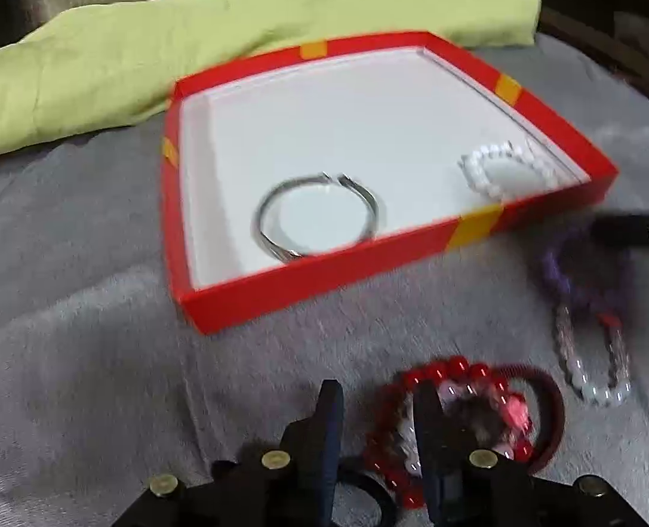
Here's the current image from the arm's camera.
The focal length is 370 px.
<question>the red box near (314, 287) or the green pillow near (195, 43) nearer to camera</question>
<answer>The red box</answer>
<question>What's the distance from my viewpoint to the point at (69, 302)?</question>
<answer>Approx. 18.6 centimetres</answer>
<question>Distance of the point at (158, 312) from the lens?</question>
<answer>Approx. 17.7 centimetres</answer>
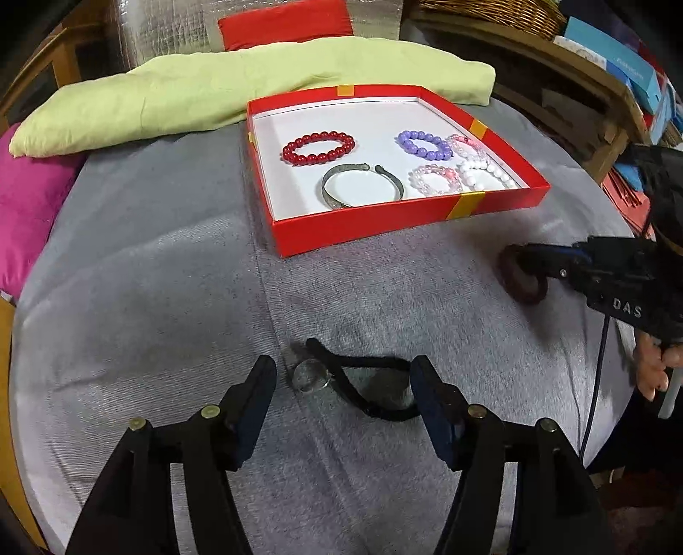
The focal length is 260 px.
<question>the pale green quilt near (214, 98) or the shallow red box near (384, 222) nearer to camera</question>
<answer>The shallow red box</answer>
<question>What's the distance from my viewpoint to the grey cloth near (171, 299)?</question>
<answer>Approx. 14.8 centimetres</answer>
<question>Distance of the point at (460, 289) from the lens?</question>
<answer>Approx. 15.4 centimetres</answer>
